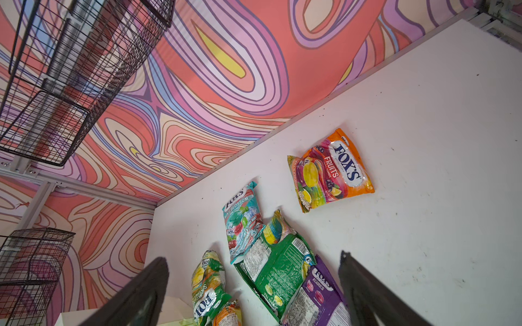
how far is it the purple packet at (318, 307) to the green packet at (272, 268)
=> 9.6 centimeters
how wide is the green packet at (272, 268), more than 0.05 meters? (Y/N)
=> Y
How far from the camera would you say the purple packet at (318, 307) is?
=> 29.4 centimeters
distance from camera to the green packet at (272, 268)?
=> 36.1 centimeters
